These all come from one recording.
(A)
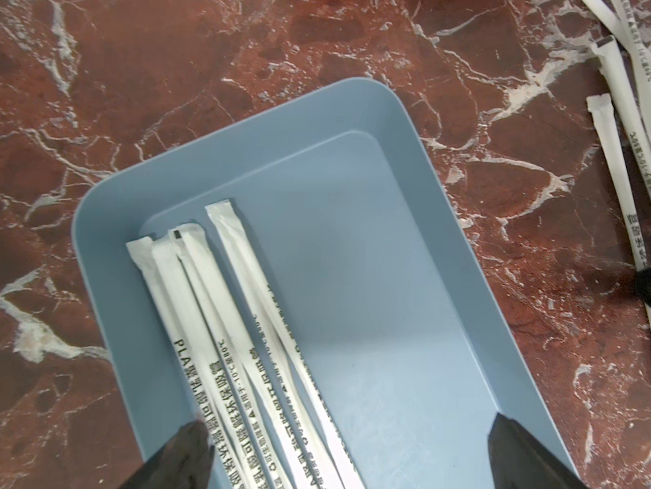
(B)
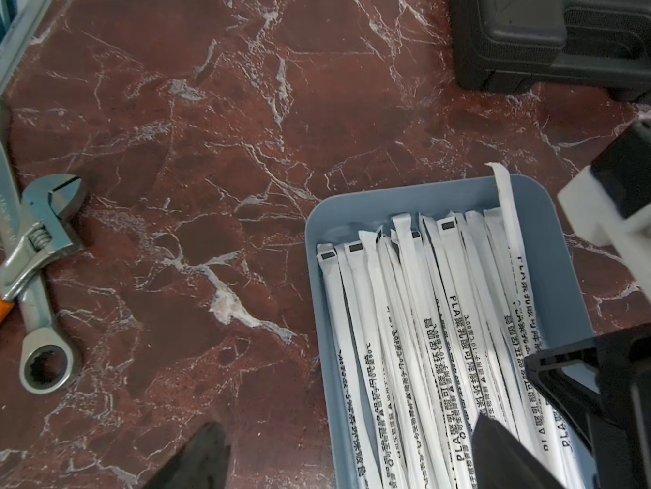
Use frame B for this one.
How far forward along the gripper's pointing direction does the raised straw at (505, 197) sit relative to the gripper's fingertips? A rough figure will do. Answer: around 18 cm
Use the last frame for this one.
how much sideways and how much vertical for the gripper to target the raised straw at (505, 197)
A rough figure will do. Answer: right 12 cm, up 1 cm
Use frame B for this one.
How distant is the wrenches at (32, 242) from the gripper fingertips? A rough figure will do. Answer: around 27 cm
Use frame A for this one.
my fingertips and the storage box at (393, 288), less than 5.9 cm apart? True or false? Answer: false
